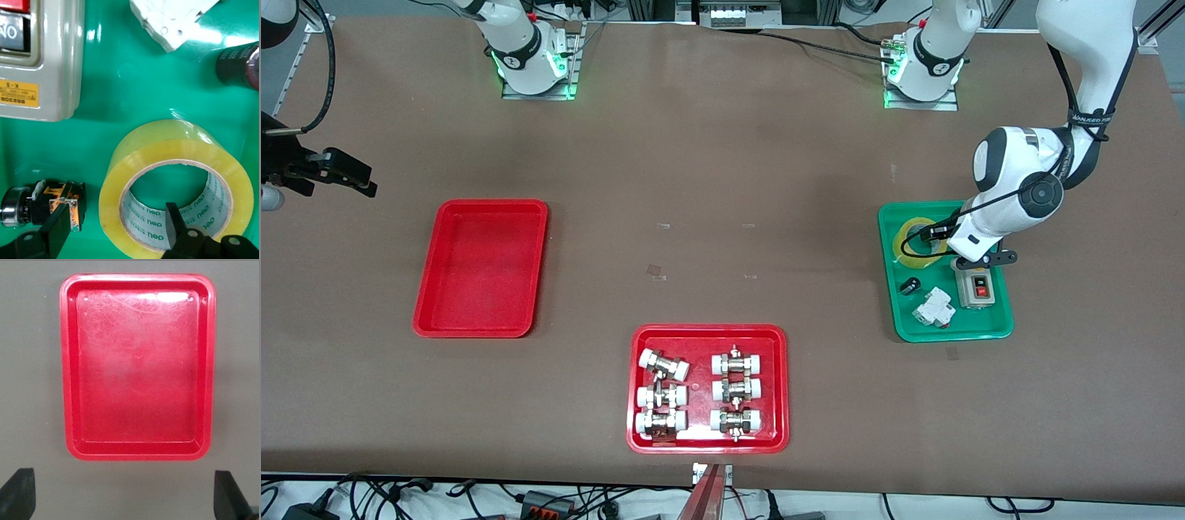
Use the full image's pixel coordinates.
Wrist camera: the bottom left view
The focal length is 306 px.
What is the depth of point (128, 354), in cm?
55.6
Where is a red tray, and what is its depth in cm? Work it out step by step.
Pixel: (139, 365)
Opposite edges: (137, 274), (137, 460)
Apparent span = 460 - 274 = 186 px
Real span ≈ 32.9 cm
Depth = focal length × real span / apparent span = 306 × 32.9 / 186 = 54.1 cm
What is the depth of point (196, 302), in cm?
54.1
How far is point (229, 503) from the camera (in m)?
0.120
